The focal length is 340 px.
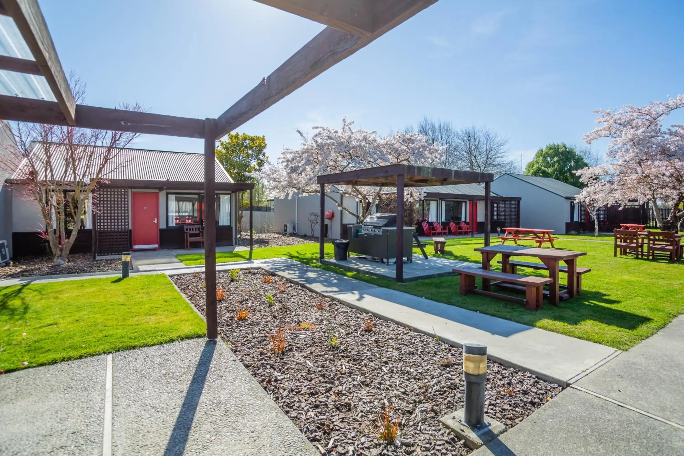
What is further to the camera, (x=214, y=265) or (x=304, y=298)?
(x=304, y=298)

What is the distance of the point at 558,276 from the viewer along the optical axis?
5340mm

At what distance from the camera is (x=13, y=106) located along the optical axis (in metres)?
3.18

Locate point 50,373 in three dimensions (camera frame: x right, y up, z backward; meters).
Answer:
(-2.67, -1.33, -3.16)

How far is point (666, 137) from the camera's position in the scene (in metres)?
12.6

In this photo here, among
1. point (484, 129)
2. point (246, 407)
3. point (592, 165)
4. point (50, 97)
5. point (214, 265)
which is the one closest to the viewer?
point (246, 407)

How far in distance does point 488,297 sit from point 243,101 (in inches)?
195

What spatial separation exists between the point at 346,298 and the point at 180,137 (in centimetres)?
347

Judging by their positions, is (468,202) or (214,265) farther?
(468,202)

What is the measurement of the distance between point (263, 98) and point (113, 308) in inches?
166

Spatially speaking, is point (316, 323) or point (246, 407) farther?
point (316, 323)

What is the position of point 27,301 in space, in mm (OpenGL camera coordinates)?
(-5000, -1176, -5473)

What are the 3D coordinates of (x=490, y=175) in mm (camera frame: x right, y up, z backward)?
(3713, 1324, -8633)

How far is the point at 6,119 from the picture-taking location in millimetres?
3180

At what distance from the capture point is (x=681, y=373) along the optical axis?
121 inches

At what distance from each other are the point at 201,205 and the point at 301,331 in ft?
36.4

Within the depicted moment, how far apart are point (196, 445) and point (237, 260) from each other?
8426 millimetres

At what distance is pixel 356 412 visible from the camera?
2.55 metres

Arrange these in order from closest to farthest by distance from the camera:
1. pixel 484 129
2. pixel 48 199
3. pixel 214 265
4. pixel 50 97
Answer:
pixel 50 97, pixel 214 265, pixel 48 199, pixel 484 129

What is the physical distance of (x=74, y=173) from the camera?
9188 millimetres

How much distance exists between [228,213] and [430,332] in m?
12.3

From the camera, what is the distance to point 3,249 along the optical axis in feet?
31.4

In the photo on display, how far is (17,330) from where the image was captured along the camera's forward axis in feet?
13.7
